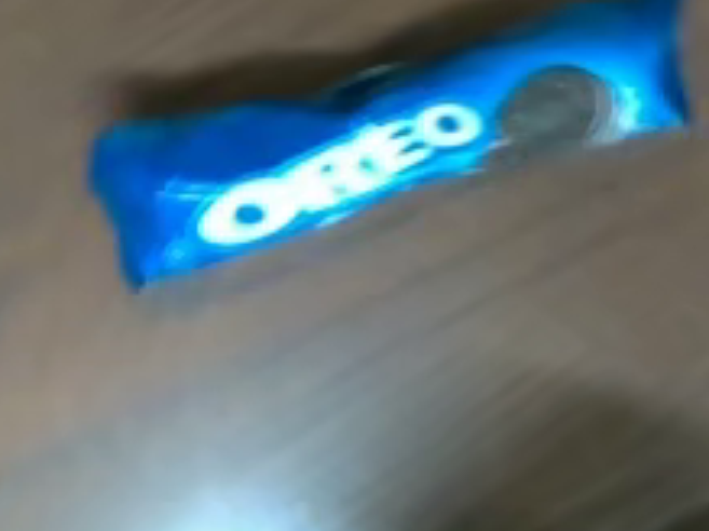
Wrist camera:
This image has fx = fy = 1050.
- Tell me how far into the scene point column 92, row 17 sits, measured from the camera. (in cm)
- Approx. 35cm
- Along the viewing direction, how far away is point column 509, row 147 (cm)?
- Approx. 32cm
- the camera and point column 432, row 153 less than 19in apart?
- Yes
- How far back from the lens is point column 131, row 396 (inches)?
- Approx. 14in
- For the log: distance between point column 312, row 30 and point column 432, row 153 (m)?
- Approx. 0.07m
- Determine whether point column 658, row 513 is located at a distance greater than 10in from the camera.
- Yes
